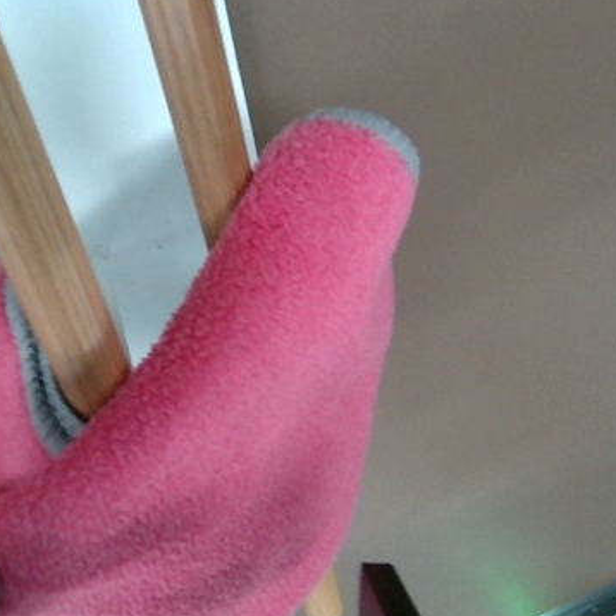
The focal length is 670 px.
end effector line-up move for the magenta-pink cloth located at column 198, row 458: 0.006 meters to the right, then 0.038 meters up
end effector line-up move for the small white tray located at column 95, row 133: 0.033 meters to the left, then 0.124 meters up
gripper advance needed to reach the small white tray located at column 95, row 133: 0.081 meters
